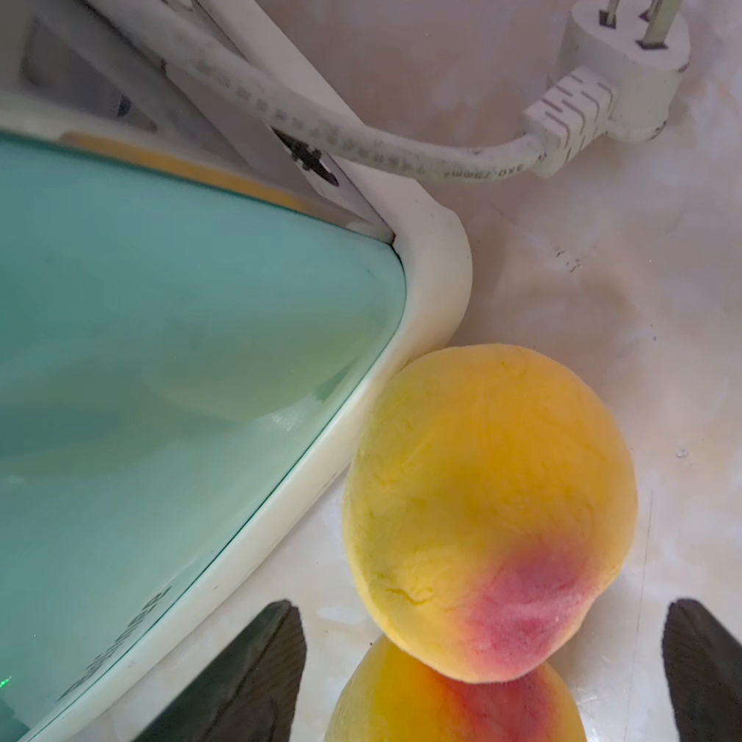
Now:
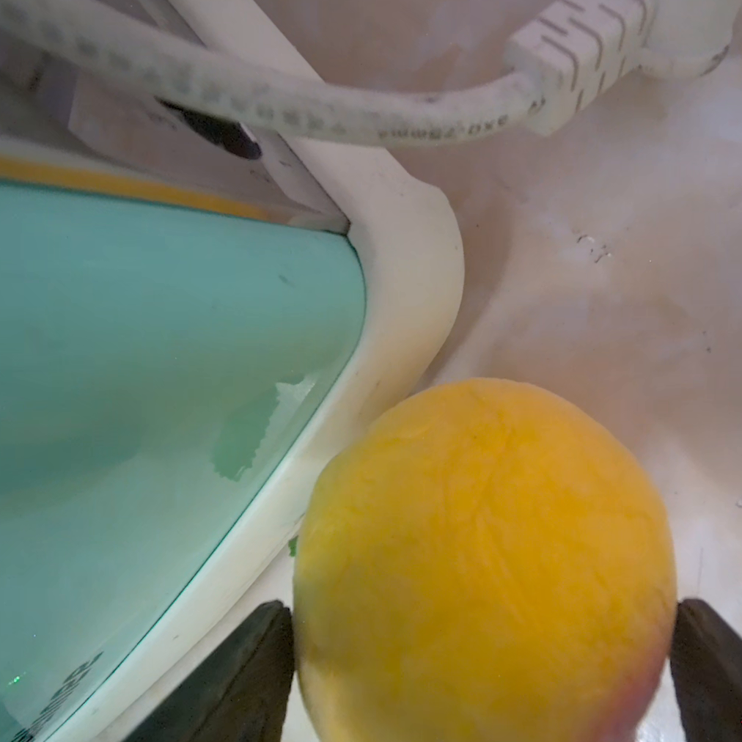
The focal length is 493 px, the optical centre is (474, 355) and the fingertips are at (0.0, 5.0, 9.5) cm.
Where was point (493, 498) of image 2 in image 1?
[504, 433]
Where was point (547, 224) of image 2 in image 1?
[533, 242]
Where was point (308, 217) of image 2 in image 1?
[366, 226]
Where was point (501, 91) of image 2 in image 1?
[520, 147]
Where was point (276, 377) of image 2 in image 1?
[335, 351]
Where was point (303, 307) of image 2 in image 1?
[367, 294]
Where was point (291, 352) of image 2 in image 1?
[355, 327]
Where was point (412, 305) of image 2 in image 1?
[437, 298]
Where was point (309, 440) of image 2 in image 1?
[353, 405]
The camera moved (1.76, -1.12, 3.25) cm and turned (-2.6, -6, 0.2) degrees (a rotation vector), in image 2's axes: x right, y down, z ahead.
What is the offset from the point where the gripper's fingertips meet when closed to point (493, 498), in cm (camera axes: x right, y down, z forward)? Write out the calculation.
Same point in image 1: (504, 433)
Lens distortion: small
With the camera's turn undone = (504, 433) rotated by (2.6, 6, -0.2) degrees = (556, 411)
Shift in y = 411 − 498 = -87 px
Pixels from centre = 411 − 355 = 56 px
Depth = (focal length × move down − pixels from centre × move ahead) / shift = (493 × (-1.12) − 56 × 3.25) / (-87) = (-552.16 − 182) / (-87) = -734.16 / (-87) = 8.4 cm
Right of the camera = (x − centre x) × depth / focal length = (493 − 474) × 8.4 / 493 = 0.3 cm
Down from the camera = (y − centre y) × depth / focal length = (498 − 355) × 8.4 / 493 = 2.4 cm
Offset = (right, down, depth) − fingertips = (0.3, 2.4, 8.4) − (0.0, 5.0, 9.5) = (0.3, -2.6, -1.1) cm
Would closing now pinch that exact spot? no
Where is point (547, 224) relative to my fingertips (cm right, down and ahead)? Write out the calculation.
Same point in image 1: (533, 242)
Lens distortion: small
With the camera's turn undone = (533, 242) rotated by (2.6, 6, -0.2) degrees = (587, 216)
Shift in x = 587 − 547 = 40 px
Pixels from centre = 587 − 474 = 113 px
Depth = (focal length × move right − pixels from centre × move ahead) / shift = (493 × 1.76 − 113 × 3.25) / 40 = (867.68 − 367.25) / 40 = 500.43 / 40 = 12.5 cm
Right of the camera ≈ 1.8 cm
Down from the camera ≈ -3.1 cm
Offset = (right, down, depth) − fingertips = (1.8, -3.1, 12.5) − (0.0, 5.0, 9.5) = (1.8, -8.1, 3.0) cm
Would closing now pinch that exact spot? no
